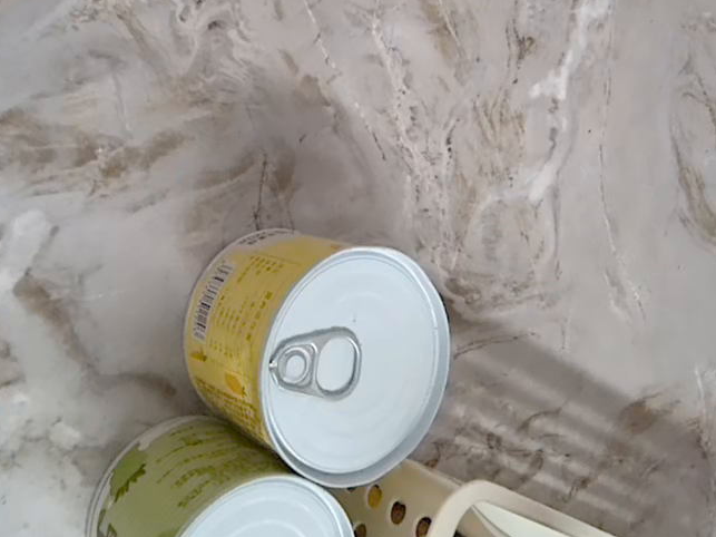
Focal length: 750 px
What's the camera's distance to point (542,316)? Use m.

0.389 meters.

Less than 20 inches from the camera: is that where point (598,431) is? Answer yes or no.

Yes.

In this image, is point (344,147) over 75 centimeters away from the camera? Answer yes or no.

No.

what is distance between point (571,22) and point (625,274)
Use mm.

131 millimeters.

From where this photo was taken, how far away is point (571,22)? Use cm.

37.3 centimeters.

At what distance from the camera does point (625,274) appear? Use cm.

42.4 centimeters.

